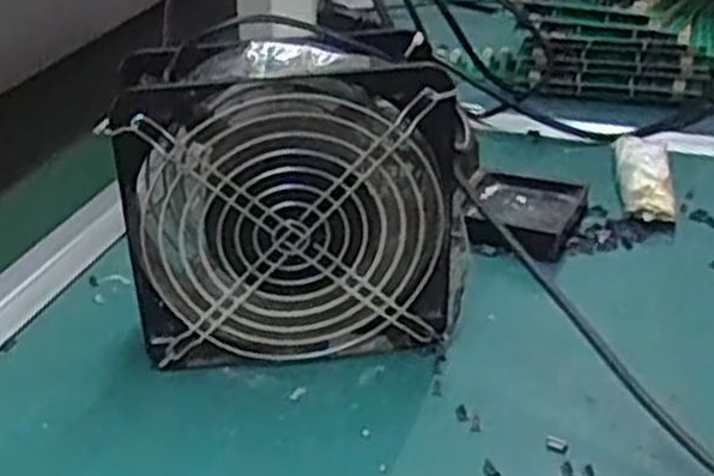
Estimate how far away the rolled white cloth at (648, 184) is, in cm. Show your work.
Opposite edges: (637, 136), (650, 221)
Actual span ≈ 5.4 cm
Span in the image = √((650 − 637)² + (221 − 136)²) = 86 px
Focal length ≈ 930 px
Distance from the camera = focal length × actual span ÷ span in the image = 930 × 5.4 ÷ 86 = 58.4 cm
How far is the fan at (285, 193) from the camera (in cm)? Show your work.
Opposite edges: (93, 129), (470, 129)
Actual span ≈ 18.3 cm
Span in the image = 470 − 93 = 377 px
Distance from the camera = focal length × actual span ÷ span in the image = 930 × 18.3 ÷ 377 = 45.1 cm
